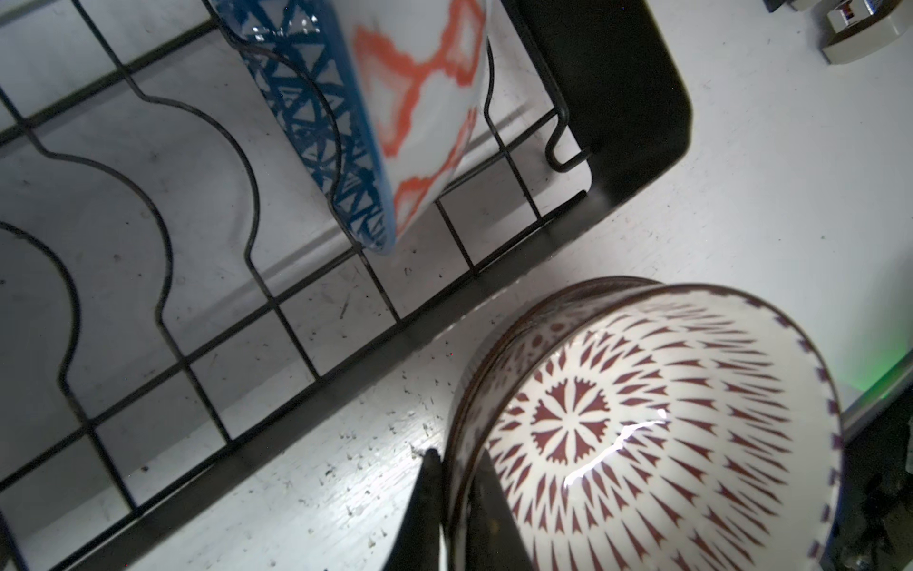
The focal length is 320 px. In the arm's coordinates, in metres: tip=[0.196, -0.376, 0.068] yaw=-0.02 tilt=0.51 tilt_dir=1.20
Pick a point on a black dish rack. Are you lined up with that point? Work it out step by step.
Black dish rack: at (617, 99)
Spot straight below the gripper: (452, 464)
Offset right in the image ~ 0.061 m
Offset up in the image ~ 0.110 m
Image right, in the arm's axes = (cos(yaw), sin(yaw)) = (cos(-0.02), sin(-0.02)) = (1.000, -0.020)
Image up, in the arm's axes = (-sin(yaw), cos(yaw)) = (0.020, 1.000)
Move = offset right * image right + offset up * image up = 0.061 * (1.000, -0.020) + 0.110 * (0.020, 1.000) = (0.063, 0.109) m
Goal = tip + move = (0.196, -0.376) + (0.063, 0.109) = (0.259, -0.267) m
Distance to move = sqrt(0.063**2 + 0.109**2) = 0.126 m
Lined up (within 0.02 m)? 0.126 >= 0.02, so no
